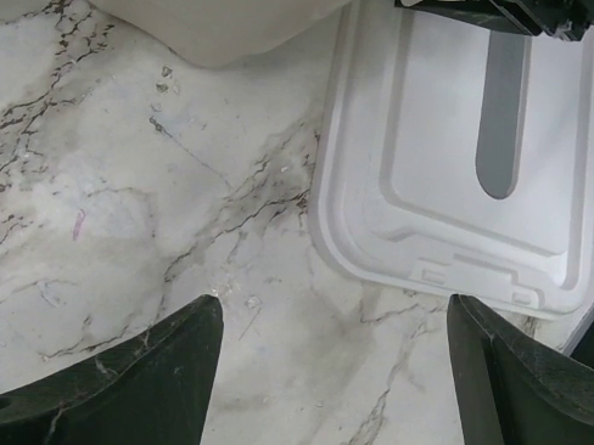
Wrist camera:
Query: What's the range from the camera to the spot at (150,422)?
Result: 9.8 cm.
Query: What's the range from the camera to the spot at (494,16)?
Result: 22.1 cm.
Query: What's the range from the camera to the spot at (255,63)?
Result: 24.8 cm.
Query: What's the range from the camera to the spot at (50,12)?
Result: 21.0 cm.
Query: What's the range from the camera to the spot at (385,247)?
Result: 27.3 cm.
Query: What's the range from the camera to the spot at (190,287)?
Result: 22.4 cm.
